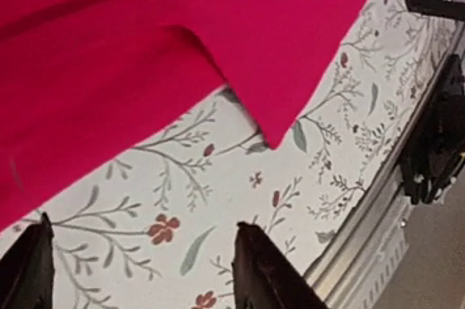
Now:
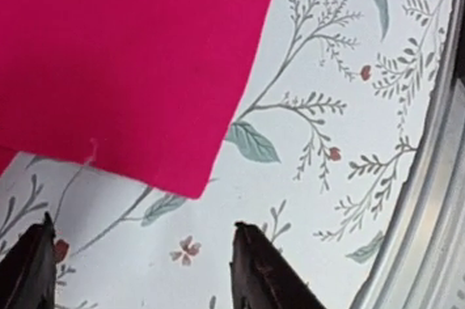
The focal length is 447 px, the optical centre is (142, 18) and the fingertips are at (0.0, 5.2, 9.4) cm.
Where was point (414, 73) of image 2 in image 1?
[377, 145]
